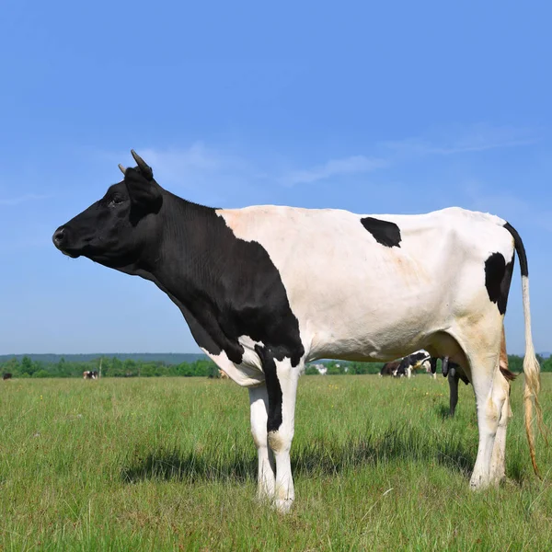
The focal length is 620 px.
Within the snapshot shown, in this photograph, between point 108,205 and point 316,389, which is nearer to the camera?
point 108,205

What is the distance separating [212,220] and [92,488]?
9.72ft

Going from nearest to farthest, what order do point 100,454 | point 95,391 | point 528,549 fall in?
point 528,549
point 100,454
point 95,391

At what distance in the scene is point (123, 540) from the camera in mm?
4234

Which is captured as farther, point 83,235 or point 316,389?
point 316,389

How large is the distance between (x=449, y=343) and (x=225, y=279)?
2.68m

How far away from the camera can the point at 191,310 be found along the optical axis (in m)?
6.41

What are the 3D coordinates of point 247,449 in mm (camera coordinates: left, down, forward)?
(349, 2154, 7695)

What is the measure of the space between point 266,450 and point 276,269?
1836 millimetres

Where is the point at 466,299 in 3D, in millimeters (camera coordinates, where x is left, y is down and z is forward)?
(-2047, 252, 6641)

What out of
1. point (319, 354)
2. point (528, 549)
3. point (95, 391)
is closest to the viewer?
point (528, 549)

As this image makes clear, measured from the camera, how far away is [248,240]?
244 inches

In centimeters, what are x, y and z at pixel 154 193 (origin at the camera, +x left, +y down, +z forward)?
(123, -83, 624)

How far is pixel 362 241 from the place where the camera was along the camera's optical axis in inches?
251

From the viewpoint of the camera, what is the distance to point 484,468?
21.4ft

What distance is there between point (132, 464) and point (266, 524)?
2.97 metres

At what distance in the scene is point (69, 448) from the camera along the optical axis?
7.59 m

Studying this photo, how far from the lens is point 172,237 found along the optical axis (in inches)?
251

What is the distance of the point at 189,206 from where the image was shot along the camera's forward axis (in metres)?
6.53

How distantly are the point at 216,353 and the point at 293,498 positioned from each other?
1.58m

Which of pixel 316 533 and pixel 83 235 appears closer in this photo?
pixel 316 533

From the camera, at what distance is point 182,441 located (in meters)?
8.02

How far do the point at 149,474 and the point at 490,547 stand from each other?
12.8ft
